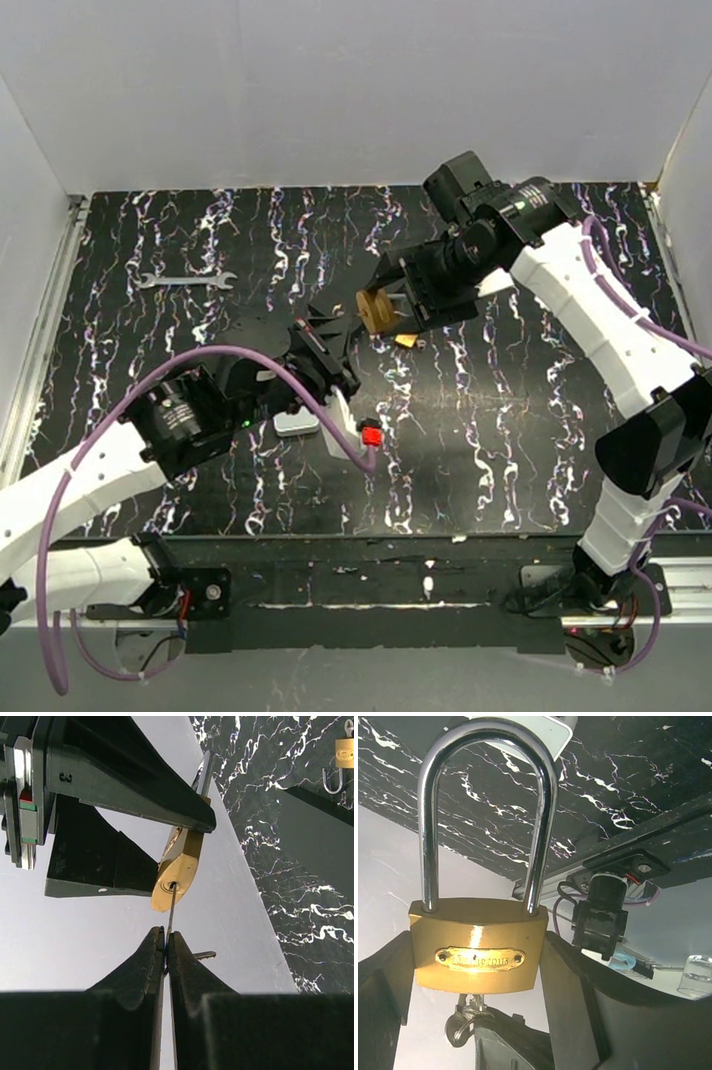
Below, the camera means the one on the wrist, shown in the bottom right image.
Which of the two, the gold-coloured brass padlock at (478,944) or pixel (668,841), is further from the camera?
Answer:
My answer is pixel (668,841).
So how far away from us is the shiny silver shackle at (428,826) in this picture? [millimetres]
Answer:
110 mm or so.
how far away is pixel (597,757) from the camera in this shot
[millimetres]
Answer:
Approximately 370 mm.
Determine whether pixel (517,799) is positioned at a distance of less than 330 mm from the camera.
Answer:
No
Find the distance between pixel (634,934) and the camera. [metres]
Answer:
That's 0.890 m.
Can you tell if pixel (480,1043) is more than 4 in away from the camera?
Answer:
Yes
